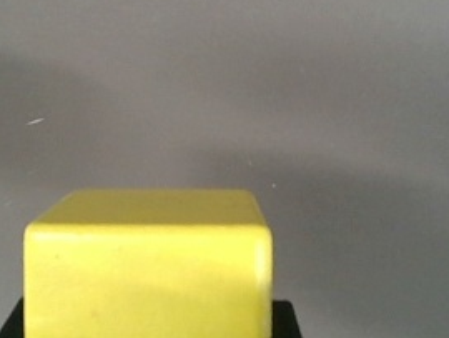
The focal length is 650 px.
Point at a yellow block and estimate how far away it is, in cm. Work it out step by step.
Pixel: (148, 282)
Edge pixels: (25, 329), (270, 329)
Span in pixels = 270 - 25 = 245 px
Actual span ≈ 5.2 cm
Distance = focal length · actual span / span in pixels = 650 · 5.2 / 245 = 13.8 cm
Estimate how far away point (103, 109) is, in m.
0.28
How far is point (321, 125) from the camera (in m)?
0.28
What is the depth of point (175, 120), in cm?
28.4
